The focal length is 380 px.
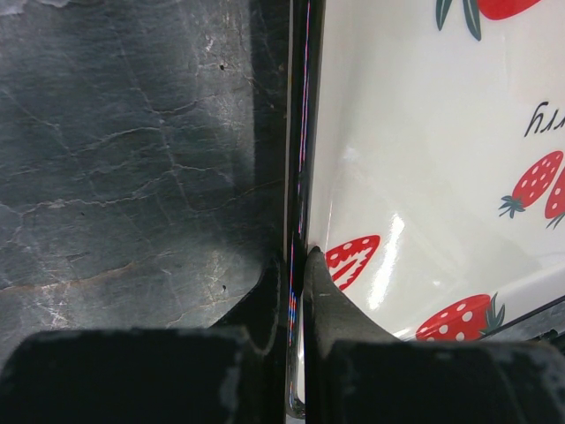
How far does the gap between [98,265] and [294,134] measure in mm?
73

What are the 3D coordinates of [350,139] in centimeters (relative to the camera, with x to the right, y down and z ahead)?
(2.3, -2.5, 13.1)

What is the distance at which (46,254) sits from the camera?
4.40 inches

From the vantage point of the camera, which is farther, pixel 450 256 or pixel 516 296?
pixel 516 296

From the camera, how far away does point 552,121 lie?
0.173m

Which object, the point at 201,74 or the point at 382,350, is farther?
the point at 201,74

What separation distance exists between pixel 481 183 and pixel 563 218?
0.357ft

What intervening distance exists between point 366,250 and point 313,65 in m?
0.088

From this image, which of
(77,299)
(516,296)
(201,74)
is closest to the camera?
(201,74)

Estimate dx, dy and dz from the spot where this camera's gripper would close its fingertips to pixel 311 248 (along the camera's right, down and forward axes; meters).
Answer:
(0.005, -0.005, 0.001)

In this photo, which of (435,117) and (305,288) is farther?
(435,117)

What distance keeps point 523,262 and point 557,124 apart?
0.366ft

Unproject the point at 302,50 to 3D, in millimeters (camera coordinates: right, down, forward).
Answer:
(6, -45, 107)

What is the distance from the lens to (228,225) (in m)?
0.133

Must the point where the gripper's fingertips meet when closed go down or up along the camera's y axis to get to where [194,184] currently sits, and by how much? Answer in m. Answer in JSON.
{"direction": "up", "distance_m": 0.027}

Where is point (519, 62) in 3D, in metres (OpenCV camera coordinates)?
(0.092, -0.058, 0.143)

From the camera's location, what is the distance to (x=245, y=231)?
138 mm

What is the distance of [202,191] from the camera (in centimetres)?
12.1

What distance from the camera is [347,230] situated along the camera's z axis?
0.511 ft

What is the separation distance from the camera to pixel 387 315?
210 mm

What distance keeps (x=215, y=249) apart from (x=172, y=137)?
0.045m

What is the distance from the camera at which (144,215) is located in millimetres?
117

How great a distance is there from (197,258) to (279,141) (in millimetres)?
50

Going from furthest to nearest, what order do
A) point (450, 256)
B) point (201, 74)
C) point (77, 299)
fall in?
point (450, 256) > point (77, 299) > point (201, 74)

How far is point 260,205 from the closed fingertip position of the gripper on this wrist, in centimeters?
3.0

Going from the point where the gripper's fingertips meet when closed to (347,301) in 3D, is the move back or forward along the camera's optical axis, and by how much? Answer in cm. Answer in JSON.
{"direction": "back", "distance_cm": 5.5}

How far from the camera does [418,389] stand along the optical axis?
30mm
